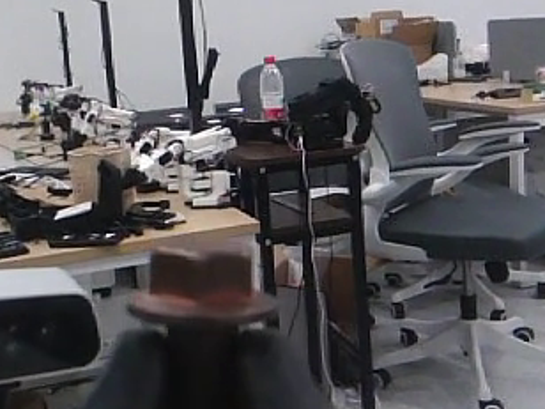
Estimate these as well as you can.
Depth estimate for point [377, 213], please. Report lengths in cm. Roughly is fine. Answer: 252 cm
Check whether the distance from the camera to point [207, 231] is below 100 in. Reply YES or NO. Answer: YES
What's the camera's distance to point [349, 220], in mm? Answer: 2240 mm
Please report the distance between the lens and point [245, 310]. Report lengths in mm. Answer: 121 mm
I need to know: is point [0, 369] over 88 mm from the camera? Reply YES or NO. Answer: YES
